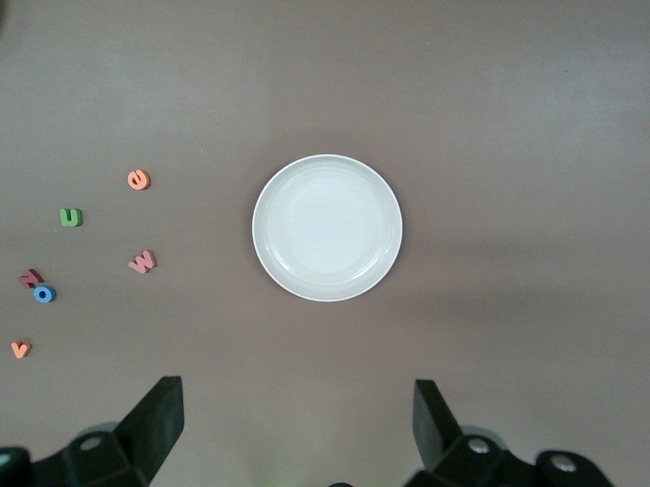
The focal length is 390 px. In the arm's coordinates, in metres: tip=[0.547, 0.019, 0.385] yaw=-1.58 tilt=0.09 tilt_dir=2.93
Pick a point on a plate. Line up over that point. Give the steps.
Plate: at (326, 215)
Spot straight below the gripper: (321, 231)
Error right in the image ~ 0.007 m
Error up in the image ~ 0.023 m
Image right, in the arm's axes = (cos(yaw), sin(yaw)) = (cos(-1.58), sin(-1.58)) = (-0.009, -1.000)
Image up, in the arm's axes = (-sin(yaw), cos(yaw)) = (1.000, -0.009)
Move = error right * image right + error up * image up = 0.007 * (-0.009, -1.000) + 0.023 * (1.000, -0.009) = (0.023, -0.007) m
New position = tip + move = (0.547, 0.019) + (0.023, -0.007) = (0.570, 0.012) m
Length of the move = sqrt(0.023**2 + (-0.007)**2) = 0.024 m
Lined up already (within 0.02 m)? 0.024 >= 0.02, so no
